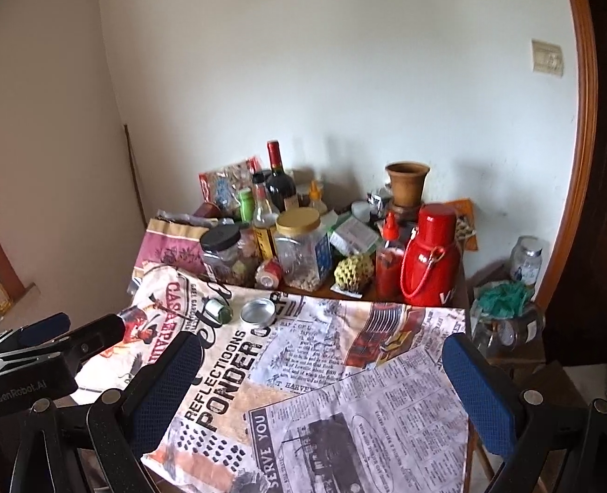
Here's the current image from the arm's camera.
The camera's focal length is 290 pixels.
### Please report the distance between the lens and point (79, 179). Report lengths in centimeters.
81.0 cm

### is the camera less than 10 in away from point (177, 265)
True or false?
false

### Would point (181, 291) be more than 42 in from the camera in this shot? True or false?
false

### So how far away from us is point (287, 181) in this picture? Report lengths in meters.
0.671 m

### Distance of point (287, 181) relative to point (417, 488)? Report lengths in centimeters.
65.2 cm

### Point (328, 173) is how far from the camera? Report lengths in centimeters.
80.1 cm

